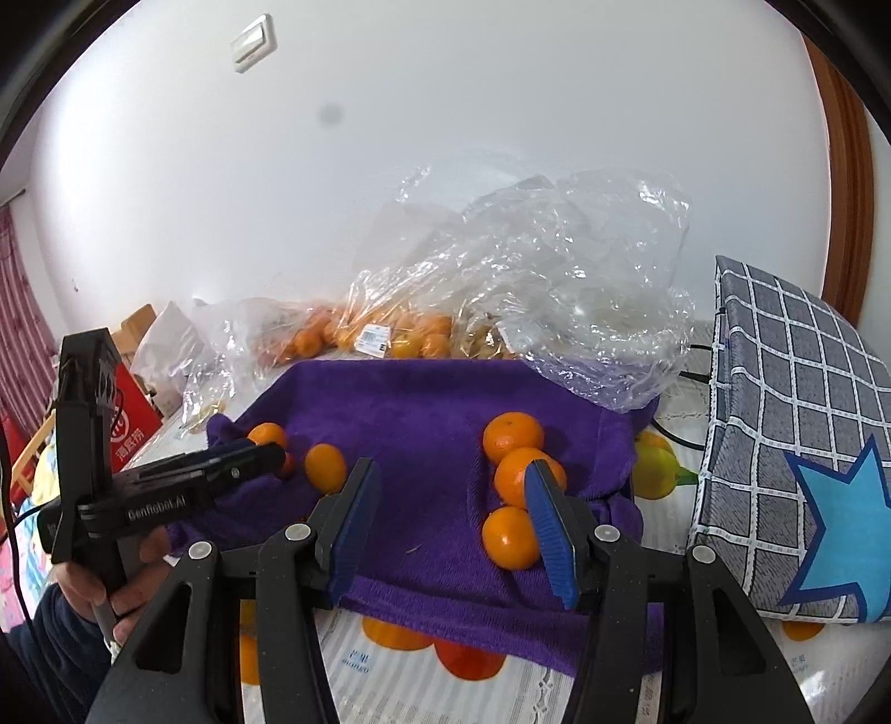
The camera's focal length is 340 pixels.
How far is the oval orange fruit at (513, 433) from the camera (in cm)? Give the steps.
Real span ≈ 4.1 cm
Endpoints: (483, 444), (540, 424)
Apparent span = √((540 - 483)² + (444 - 424)²) = 60 px
Distance from the camera = focal length · real span / apparent span = 340 · 4.1 / 60 = 23.2 cm
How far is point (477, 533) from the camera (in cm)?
19.0
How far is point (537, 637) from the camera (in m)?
0.112
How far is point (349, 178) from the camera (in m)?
0.399
